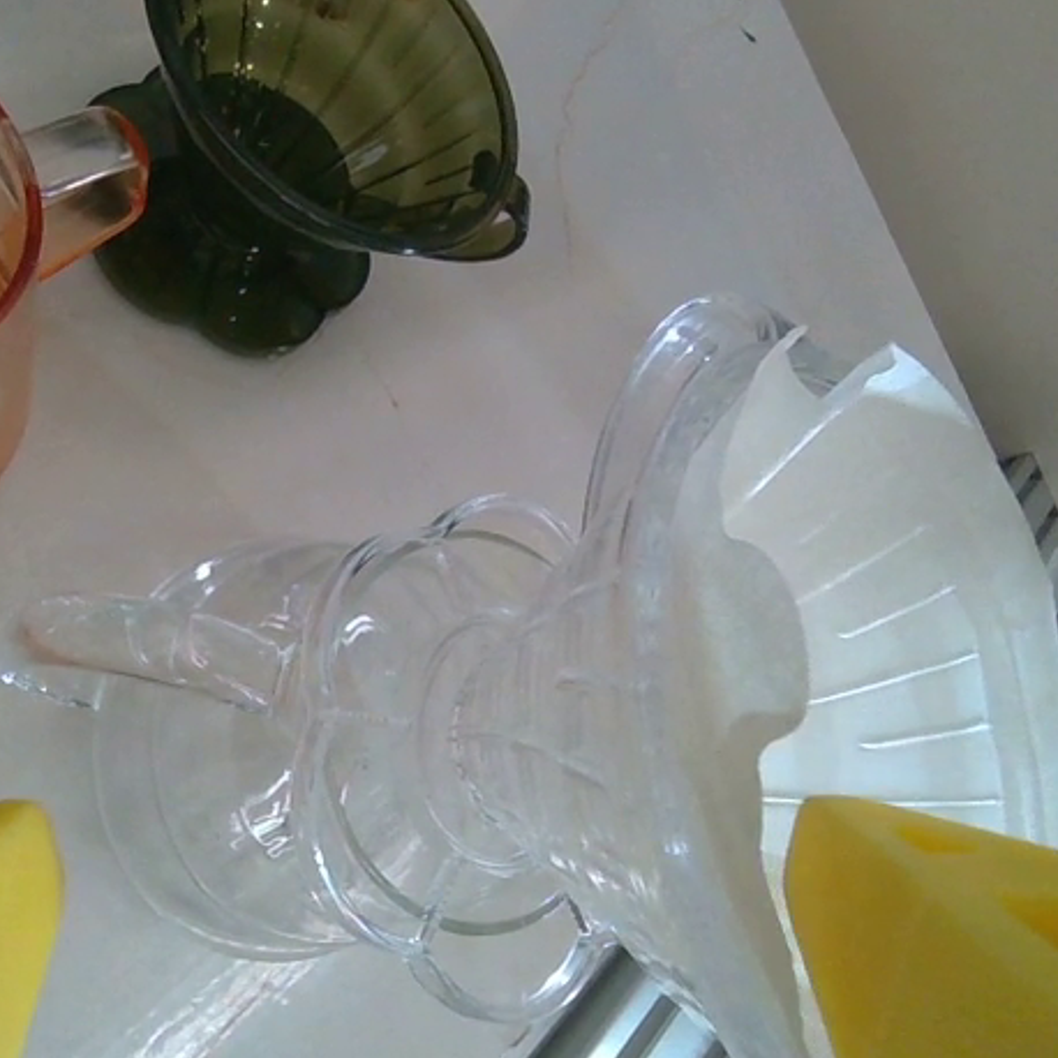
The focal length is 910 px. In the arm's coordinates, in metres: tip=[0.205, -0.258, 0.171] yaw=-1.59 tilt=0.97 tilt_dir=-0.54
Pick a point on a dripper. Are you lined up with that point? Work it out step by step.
Dripper: pixel (322, 114)
Where the gripper would land if lowered vertically: (37, 843)
Error right in the image ≈ 0.047 m
Error up in the image ≈ 0.210 m
Image right, in the arm's axes = (cos(yaw), sin(yaw)) = (cos(-1.59), sin(-1.59)) = (-0.019, -1.000)
Image up, in the arm's axes = (-sin(yaw), cos(yaw)) = (1.000, -0.019)
Move = error right × image right + error up × image up = 0.047 × (-0.019, -1.000) + 0.210 × (1.000, -0.019) = (0.209, -0.051) m
Target = tip + move = (0.205, -0.258) + (0.209, -0.051) = (0.414, -0.309) m
Length of the move = √(0.209² + (-0.051)²) = 0.215 m
Lined up (within 0.02 m)? 0.215 ≥ 0.02, so no
